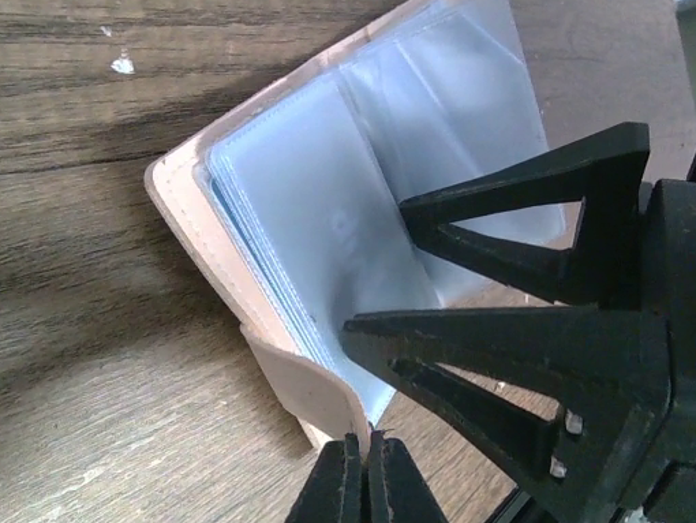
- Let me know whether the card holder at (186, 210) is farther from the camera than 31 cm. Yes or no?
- No
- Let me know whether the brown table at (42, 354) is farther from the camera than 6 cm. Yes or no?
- Yes
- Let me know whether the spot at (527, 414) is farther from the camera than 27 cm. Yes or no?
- No
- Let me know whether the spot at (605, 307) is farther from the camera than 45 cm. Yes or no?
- No
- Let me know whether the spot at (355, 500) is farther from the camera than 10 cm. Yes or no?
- No
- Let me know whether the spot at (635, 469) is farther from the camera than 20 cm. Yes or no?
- No
